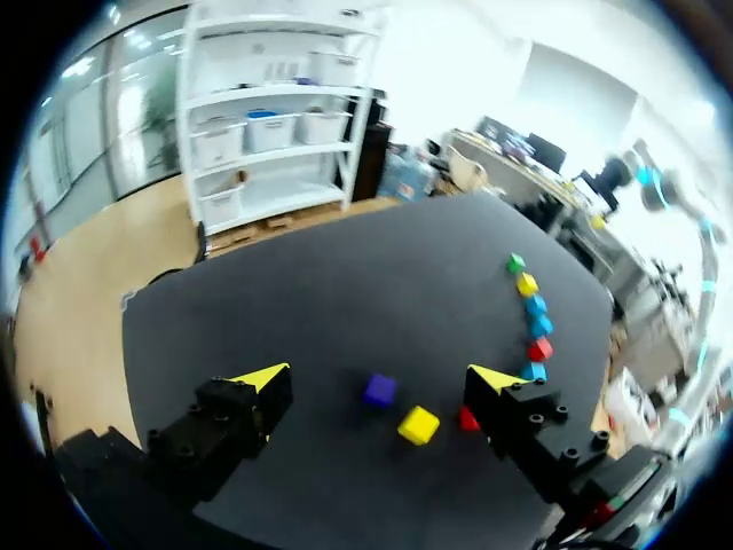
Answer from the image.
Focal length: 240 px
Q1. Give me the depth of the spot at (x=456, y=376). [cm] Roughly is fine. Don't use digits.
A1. thirty-one centimetres

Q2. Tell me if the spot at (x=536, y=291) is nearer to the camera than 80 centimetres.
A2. yes

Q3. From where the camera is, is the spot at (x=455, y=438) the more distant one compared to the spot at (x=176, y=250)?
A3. no

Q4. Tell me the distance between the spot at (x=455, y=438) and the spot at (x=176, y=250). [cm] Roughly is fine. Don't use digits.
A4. one hundred ninety-one centimetres

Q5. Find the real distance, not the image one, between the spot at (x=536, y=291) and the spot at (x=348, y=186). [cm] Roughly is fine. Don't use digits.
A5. one hundred sixty-one centimetres

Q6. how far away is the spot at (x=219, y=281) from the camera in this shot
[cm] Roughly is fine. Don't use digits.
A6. thirty-three centimetres

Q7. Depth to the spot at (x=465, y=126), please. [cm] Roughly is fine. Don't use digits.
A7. two hundred fifty-seven centimetres

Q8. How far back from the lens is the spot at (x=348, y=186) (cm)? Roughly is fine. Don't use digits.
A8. one hundred seventy-six centimetres

